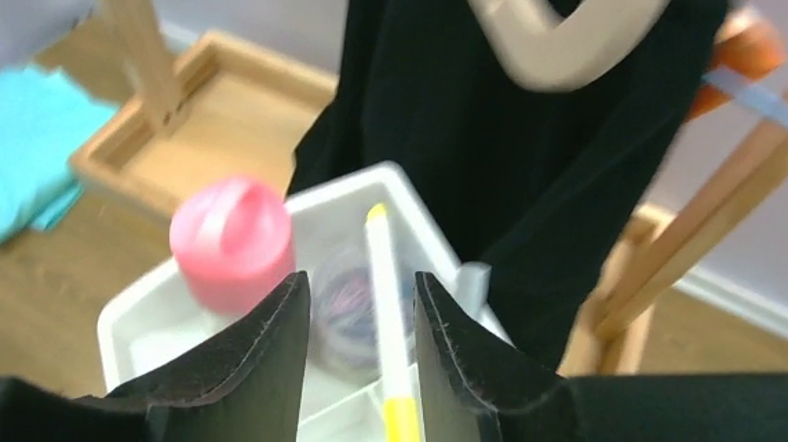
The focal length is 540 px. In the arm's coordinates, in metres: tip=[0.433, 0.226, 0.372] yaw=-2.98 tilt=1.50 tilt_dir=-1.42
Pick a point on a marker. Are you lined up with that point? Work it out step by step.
Marker: at (393, 350)
Going straight down, the gripper lands at: (357, 398)
Offset right in the picture ≈ 0.015 m
Offset up in the picture ≈ 0.015 m
Picture right, in the arm's axes = (cos(yaw), sin(yaw)) = (cos(-2.98), sin(-2.98)) = (-0.987, -0.161)
Picture up, in the arm's axes = (-sin(yaw), cos(yaw)) = (0.161, -0.987)
Move = offset right × picture right + offset up × picture up = 0.015 × (-0.987, -0.161) + 0.015 × (0.161, -0.987) = (-0.012, -0.017) m
Goal = tip + move = (0.433, 0.226) + (-0.012, -0.017) = (0.421, 0.209) m
Length of the move = √((-0.012)² + (-0.017)²) = 0.021 m
Lined up (within 0.02 m)? 0.021 ≥ 0.02, so no
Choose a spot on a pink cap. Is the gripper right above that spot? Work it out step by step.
Pink cap: at (230, 241)
Going straight down, the gripper lands at: (357, 398)
Offset right in the picture ≈ -0.042 m
Offset up in the picture ≈ 0.026 m
Picture right, in the arm's axes = (cos(yaw), sin(yaw)) = (cos(-2.98), sin(-2.98)) = (-0.987, -0.161)
Picture up, in the arm's axes = (-sin(yaw), cos(yaw)) = (0.161, -0.987)
Move = offset right × picture right + offset up × picture up = -0.042 × (-0.987, -0.161) + 0.026 × (0.161, -0.987) = (0.046, -0.019) m
Goal = tip + move = (0.433, 0.226) + (0.046, -0.019) = (0.479, 0.207) m
Length of the move = √(0.046² + (-0.019)²) = 0.050 m
Lined up (within 0.02 m)? 0.050 ≥ 0.02, so no
